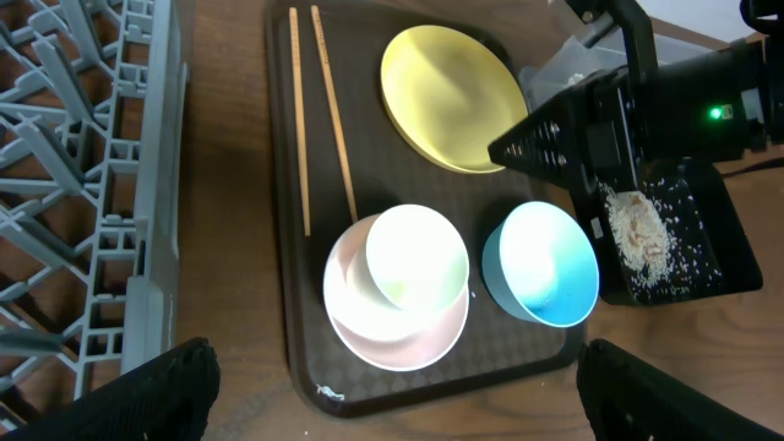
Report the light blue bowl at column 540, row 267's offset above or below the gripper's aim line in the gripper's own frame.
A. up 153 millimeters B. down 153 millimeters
B. down 153 millimeters
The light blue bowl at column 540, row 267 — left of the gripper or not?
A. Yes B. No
B. No
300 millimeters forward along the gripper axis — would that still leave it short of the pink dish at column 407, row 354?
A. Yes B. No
B. No
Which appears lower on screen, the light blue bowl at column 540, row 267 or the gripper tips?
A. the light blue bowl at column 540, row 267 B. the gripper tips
B. the gripper tips
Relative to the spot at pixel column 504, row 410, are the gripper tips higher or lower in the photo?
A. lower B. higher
B. higher
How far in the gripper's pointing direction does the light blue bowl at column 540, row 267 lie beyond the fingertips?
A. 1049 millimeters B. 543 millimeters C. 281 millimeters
C. 281 millimeters
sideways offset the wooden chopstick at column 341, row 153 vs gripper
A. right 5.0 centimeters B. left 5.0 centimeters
B. left 5.0 centimeters
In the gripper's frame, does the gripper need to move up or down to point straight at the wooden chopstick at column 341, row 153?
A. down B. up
A. down
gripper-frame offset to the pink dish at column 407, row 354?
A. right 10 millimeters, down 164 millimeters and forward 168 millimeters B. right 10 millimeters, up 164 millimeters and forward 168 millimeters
A. right 10 millimeters, down 164 millimeters and forward 168 millimeters
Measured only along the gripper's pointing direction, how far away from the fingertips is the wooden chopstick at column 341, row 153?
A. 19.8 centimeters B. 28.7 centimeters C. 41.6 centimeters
B. 28.7 centimeters
